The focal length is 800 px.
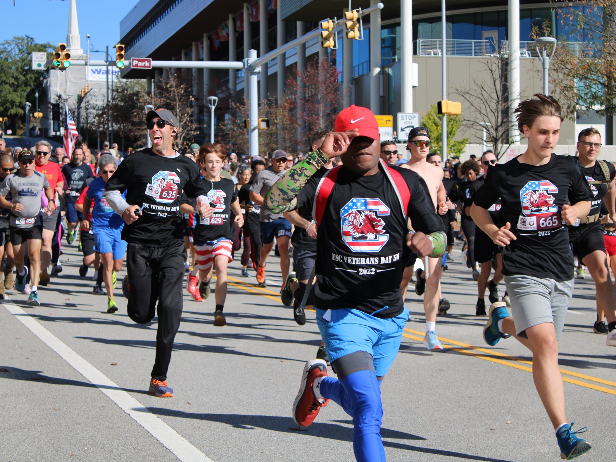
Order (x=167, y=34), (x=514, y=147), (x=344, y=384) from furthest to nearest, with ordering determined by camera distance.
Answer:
(x=167, y=34) → (x=514, y=147) → (x=344, y=384)

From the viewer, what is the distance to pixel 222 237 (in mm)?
9586

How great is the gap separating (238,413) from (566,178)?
2781mm

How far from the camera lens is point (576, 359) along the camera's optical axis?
7.73m

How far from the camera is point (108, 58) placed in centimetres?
7366

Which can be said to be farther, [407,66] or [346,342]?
[407,66]

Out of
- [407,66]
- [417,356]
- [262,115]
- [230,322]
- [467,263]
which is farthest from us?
[262,115]

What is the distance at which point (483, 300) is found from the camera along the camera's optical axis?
10555 millimetres

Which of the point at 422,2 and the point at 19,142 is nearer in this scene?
the point at 422,2

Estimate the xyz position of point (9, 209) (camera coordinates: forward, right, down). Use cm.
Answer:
(1111, -419, -30)

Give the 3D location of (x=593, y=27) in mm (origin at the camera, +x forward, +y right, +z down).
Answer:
(19987, 7110, -5060)

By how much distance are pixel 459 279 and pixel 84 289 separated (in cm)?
675

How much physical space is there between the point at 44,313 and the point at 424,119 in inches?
1232

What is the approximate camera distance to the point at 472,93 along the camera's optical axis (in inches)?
1622

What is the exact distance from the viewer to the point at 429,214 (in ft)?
13.9

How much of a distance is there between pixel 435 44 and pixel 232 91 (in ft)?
82.6

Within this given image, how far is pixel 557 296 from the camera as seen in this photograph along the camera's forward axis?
509cm

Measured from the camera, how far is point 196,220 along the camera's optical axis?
31.4 feet

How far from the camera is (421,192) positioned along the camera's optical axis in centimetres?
428

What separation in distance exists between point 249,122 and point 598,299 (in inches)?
883

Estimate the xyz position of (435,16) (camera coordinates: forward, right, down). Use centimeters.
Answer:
(4461, 710, -1198)

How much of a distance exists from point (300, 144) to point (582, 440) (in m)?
41.4

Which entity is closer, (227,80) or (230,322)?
(230,322)
